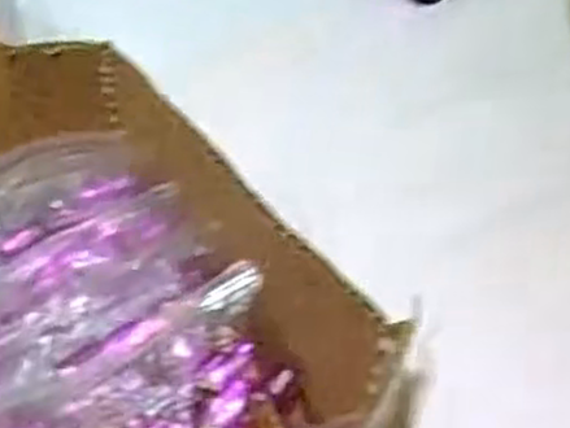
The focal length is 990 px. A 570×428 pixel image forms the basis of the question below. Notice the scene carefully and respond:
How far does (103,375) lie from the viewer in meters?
0.52

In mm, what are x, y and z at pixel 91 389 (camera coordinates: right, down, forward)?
(-102, 93, 511)

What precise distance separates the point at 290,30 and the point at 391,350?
14.14 inches

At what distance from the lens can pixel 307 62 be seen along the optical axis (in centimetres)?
71.9

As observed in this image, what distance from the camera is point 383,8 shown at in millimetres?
716

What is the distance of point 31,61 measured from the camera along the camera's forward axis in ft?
1.76

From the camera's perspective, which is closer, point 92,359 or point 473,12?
point 92,359

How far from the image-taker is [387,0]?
717mm

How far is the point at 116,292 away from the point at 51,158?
0.09 meters

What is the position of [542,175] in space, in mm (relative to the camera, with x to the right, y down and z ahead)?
(171, -25, 677)

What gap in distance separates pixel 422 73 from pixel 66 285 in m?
0.30

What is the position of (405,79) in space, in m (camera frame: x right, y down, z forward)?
(0.083, -0.093, 0.706)

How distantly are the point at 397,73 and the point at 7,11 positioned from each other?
29.1 cm

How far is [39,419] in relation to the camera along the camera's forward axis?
1.642 feet

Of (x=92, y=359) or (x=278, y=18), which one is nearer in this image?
(x=92, y=359)

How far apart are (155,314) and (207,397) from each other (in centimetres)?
5.5

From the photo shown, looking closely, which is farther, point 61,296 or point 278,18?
point 278,18

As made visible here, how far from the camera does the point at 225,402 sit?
1.686 ft

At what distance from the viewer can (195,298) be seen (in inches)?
20.86

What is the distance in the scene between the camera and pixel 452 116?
698 mm

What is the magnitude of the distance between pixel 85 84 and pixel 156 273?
0.11 metres
